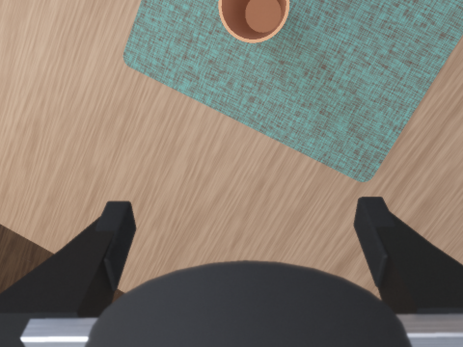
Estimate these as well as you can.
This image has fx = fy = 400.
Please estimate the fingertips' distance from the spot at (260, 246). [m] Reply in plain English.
From the fingertips, the distance to the spot at (260, 246) comes to 0.426 meters.

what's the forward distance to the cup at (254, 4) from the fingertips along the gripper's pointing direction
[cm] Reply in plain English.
To be level with the cup at (254, 4), the gripper must still advance 38.4 centimeters.

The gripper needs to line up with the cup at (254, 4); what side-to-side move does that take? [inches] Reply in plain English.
The side offset from the fingertips to the cup at (254, 4) works out to 0.6 inches right.

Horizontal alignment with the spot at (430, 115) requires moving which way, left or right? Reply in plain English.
To center on the spot at (430, 115), the arm must translate right.

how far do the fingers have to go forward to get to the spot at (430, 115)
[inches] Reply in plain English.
Measured along the approach axis, the fingertips are short of the spot at (430, 115) by 12.7 inches.

